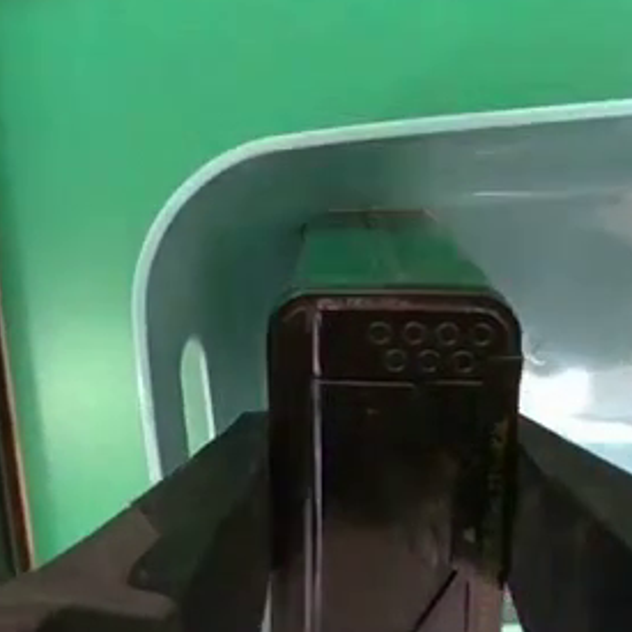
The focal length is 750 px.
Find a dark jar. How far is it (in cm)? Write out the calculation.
Location: (394, 476)
Edge pixels: (269, 457), (515, 462)
Span in pixels = √((515 - 269)² + (462 - 457)²) = 246 px
Physical span ≈ 3.0 cm
Distance from the camera = focal length × physical span / span in pixels = 750 × 3.0 / 246 = 9.1 cm
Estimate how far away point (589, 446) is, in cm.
18.3
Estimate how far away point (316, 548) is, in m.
0.095
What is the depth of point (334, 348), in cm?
8.9
